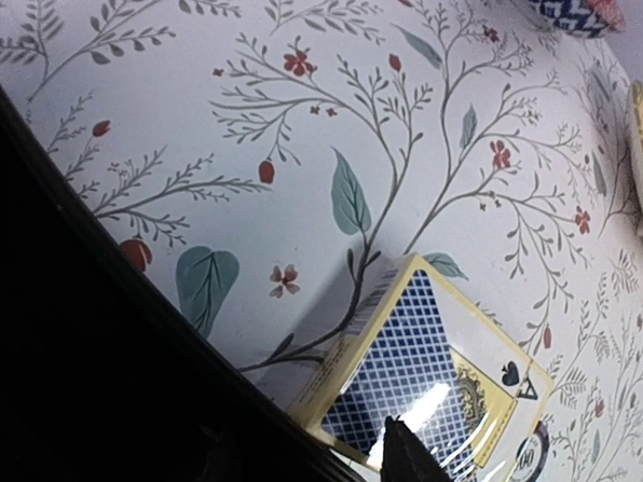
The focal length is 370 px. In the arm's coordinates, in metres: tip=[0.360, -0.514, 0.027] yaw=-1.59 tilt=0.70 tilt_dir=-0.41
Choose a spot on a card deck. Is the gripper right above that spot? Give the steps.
Card deck: pixel (433, 375)
Spot straight below the gripper: (312, 437)
Gap right in the image ≈ 0.040 m
Gap up in the image ≈ 0.015 m
Image right, in the arm's axes = (cos(yaw), sin(yaw)) = (cos(-1.59), sin(-1.59)) = (-0.019, -1.000)
Image up, in the arm's axes = (-sin(yaw), cos(yaw)) = (1.000, -0.019)
Move = gap right · image right + gap up · image up = 0.040 · (-0.019, -1.000) + 0.015 · (1.000, -0.019) = (0.014, -0.040) m
New position = tip + move = (0.360, -0.514) + (0.014, -0.040) = (0.374, -0.554) m
Length of the move = √(0.014² + (-0.040)²) = 0.042 m
Lined up (within 0.02 m)? 0.042 ≥ 0.02, so no
